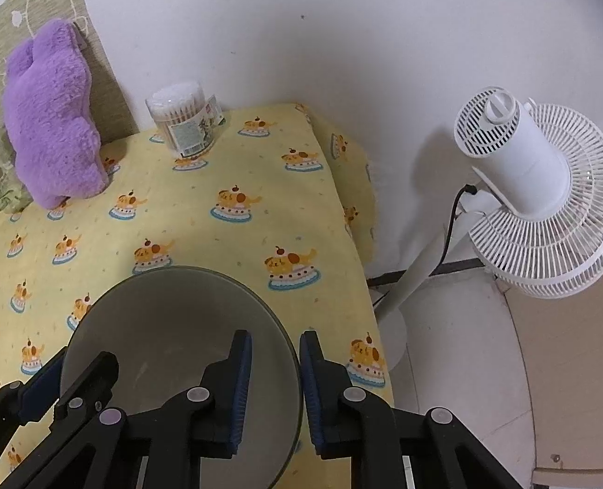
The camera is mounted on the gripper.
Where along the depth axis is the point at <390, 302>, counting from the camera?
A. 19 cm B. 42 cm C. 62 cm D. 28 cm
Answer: C.
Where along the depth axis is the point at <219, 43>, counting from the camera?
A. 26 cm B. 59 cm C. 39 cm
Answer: A.
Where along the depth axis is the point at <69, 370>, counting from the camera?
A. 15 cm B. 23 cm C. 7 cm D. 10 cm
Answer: D.
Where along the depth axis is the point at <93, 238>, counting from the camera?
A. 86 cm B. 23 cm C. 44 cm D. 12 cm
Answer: B.
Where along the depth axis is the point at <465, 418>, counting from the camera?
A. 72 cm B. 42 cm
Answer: A.
